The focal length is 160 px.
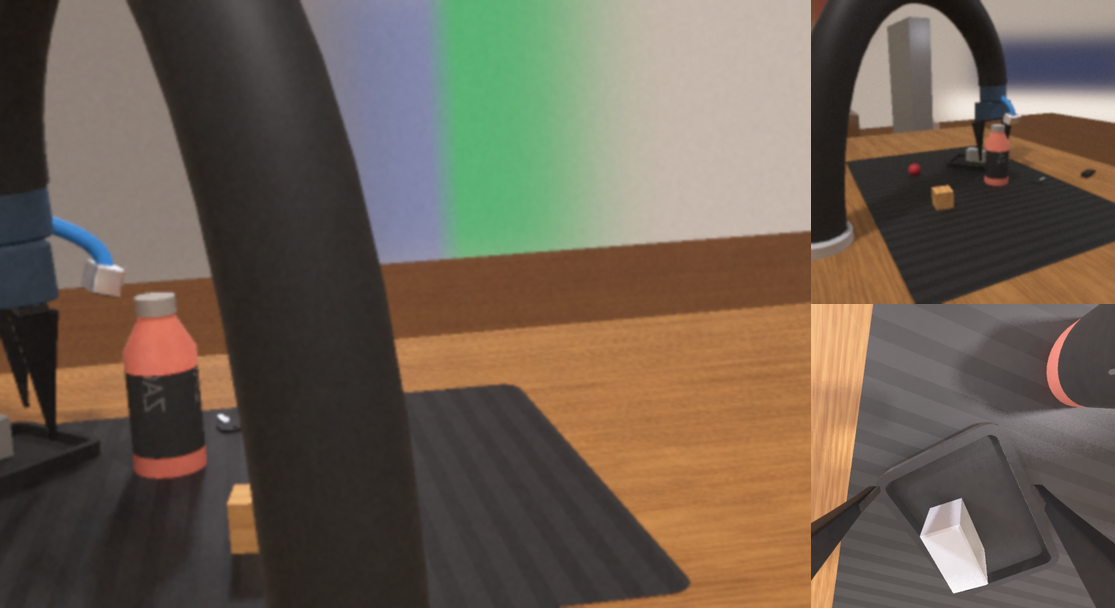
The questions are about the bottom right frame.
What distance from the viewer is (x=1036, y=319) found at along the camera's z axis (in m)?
0.101

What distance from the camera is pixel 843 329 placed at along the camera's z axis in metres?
0.108

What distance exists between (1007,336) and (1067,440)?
0.288 feet

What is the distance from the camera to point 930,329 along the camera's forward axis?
0.346 feet

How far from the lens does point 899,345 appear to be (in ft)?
0.358

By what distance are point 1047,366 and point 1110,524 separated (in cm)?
15.9

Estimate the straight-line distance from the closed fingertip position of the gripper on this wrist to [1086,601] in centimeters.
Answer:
22.6

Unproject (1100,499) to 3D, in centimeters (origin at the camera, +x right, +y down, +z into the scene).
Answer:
(12.6, 4.0, 14.1)

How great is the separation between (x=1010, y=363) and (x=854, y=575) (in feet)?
0.832

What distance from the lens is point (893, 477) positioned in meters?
0.127

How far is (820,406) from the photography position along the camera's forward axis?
0.408ft

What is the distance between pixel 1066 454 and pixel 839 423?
18.0 centimetres

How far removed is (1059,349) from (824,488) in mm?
208

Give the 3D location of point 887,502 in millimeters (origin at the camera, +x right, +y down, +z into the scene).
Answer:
(-61, 37, 134)

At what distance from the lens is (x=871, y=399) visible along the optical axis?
0.121 metres

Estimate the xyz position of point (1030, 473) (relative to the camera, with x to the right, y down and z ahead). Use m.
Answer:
(0.059, 0.015, 0.135)

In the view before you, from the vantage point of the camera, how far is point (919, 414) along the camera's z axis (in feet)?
0.404

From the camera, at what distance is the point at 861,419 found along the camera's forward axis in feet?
0.413

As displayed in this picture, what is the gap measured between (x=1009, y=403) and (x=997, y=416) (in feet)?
0.041
